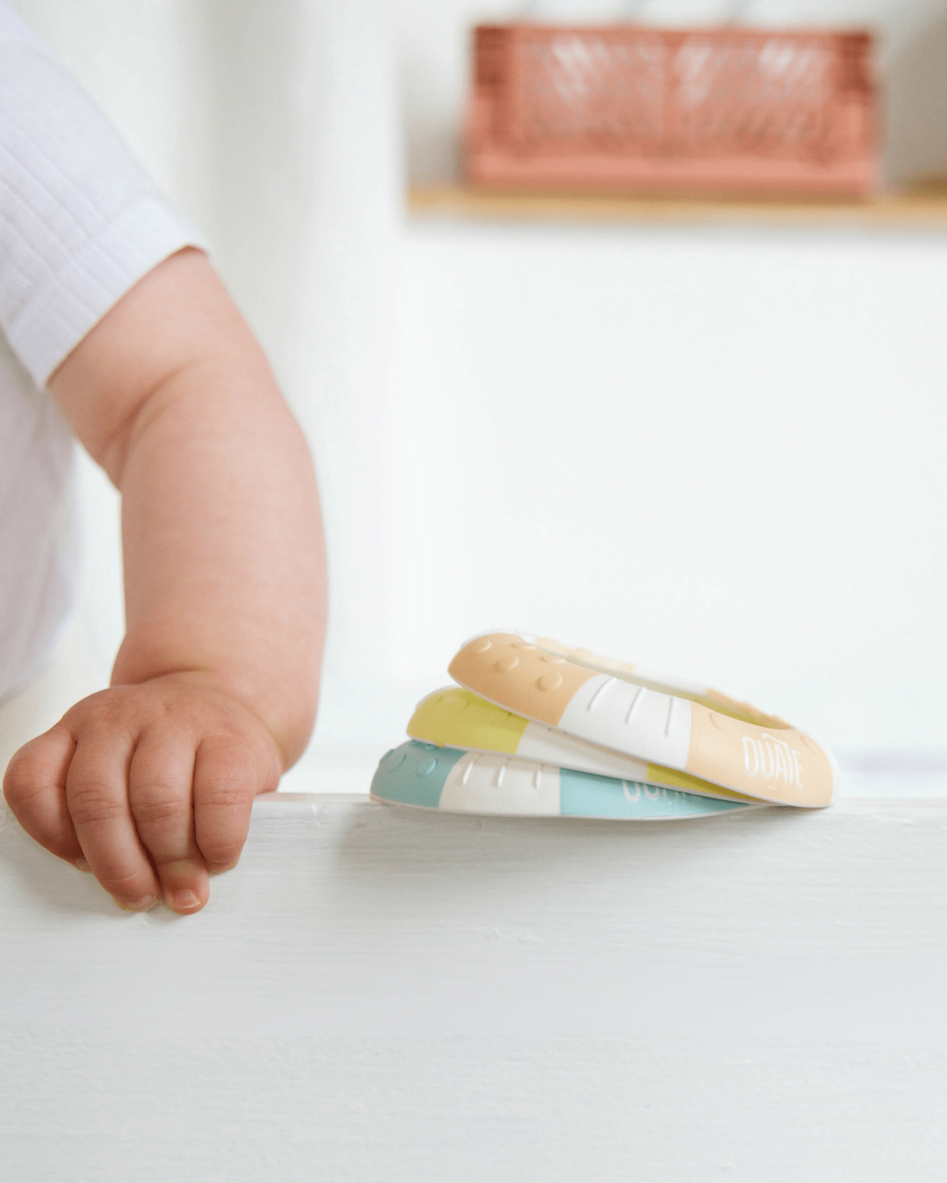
1. What's the depth of the stack of teething toys in this frame?
[A] 0.130m [B] 0.278m
[B] 0.278m
2. What's the depth of the pink plastic crate in this frame?
[A] 0.991m [B] 0.516m [C] 0.269m
[A] 0.991m
3. What's the depth of point x=271, y=156 in this frame?
[A] 0.901m [B] 1.558m [C] 0.520m [D] 0.301m
[A] 0.901m
4. What's the depth of point x=61, y=889 in this frame?
[A] 0.289m [B] 0.137m
[A] 0.289m
5. What's the depth of point x=787, y=890 in this frame?
[A] 1.054m [B] 0.550m [C] 0.287m [D] 2.020m
[C] 0.287m
6. What's the depth of point x=99, y=269 in this frame?
[A] 0.380m [B] 0.249m
[A] 0.380m
7. Judging from the image, how far is point x=99, y=269 from the stack of teething toys @ x=592, y=743?
[A] 0.103m [B] 0.198m
[B] 0.198m
8. The pink plastic crate @ x=673, y=109 from point x=271, y=156, distance?
[A] 0.170m [B] 0.491m [C] 0.289m [D] 0.836m
[C] 0.289m
